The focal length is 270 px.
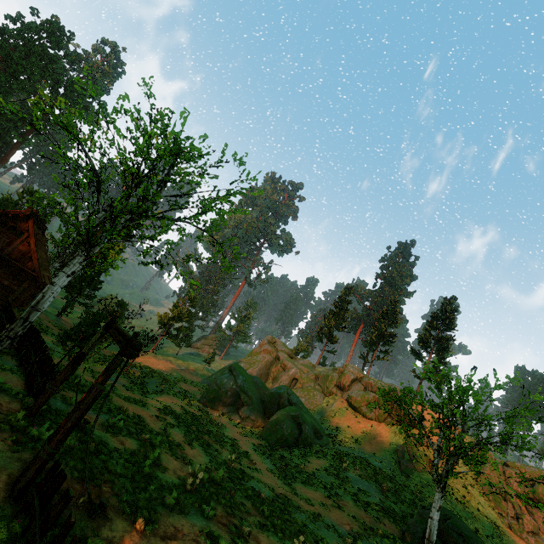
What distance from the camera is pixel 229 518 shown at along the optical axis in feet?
31.8

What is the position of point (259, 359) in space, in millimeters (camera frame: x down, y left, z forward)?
(13423, 1880, 41500)

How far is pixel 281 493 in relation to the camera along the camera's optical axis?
14.5m

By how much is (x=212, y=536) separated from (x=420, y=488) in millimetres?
23090

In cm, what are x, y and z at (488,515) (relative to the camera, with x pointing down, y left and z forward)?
(1965, -1746, 2195)

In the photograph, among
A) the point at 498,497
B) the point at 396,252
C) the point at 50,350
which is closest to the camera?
the point at 50,350

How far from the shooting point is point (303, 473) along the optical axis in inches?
768

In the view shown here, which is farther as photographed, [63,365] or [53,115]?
[63,365]

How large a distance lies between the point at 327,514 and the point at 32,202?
54770 millimetres

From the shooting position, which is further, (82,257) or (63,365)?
(63,365)

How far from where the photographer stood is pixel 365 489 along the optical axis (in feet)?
62.3

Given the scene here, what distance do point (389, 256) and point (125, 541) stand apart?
75.3 metres

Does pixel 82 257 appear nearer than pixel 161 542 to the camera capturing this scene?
No

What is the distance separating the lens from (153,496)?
324 inches

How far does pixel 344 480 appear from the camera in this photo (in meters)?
19.3

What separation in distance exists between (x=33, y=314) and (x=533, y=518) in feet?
131

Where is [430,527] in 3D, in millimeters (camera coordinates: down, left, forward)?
(12244, -7599, 13039)

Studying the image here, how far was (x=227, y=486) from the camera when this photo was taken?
39.7 feet

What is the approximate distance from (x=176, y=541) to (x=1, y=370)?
30.7ft

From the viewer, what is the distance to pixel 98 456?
8.62 metres

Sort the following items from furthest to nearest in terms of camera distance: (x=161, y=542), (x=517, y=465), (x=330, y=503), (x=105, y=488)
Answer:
(x=517, y=465) > (x=330, y=503) > (x=105, y=488) > (x=161, y=542)

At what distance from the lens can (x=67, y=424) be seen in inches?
241

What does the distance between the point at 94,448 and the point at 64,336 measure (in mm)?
8238
